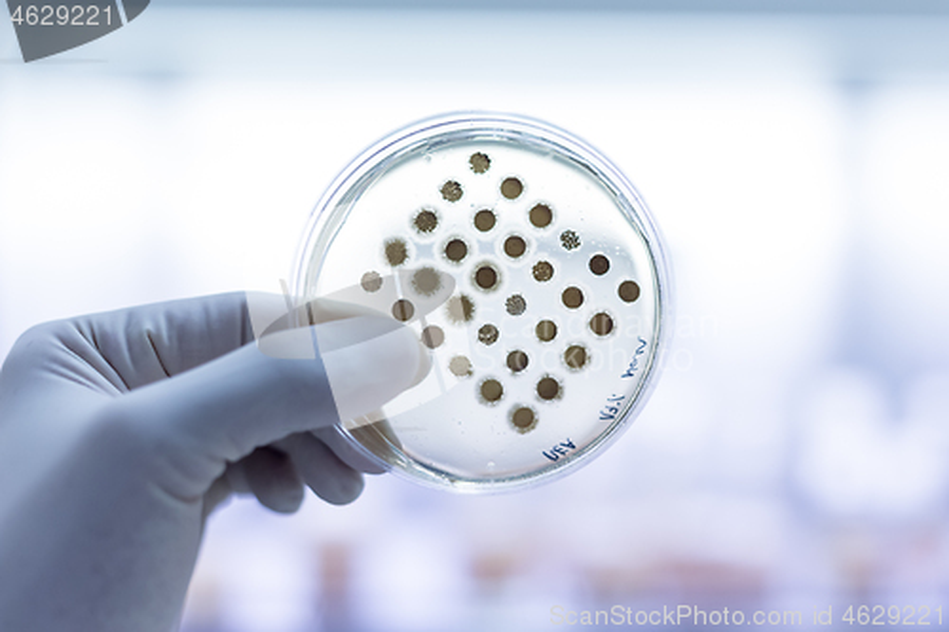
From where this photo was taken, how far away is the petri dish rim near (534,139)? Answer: 16.8 centimeters.
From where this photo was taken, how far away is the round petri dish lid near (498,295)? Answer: 16.1 centimeters.
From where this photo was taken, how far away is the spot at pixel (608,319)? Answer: 16.3 centimeters.
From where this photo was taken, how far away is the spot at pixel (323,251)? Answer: 16.6 centimeters.
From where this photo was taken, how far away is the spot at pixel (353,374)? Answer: 15.3 centimeters.
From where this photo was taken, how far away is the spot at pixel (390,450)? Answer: 17.0 centimeters.
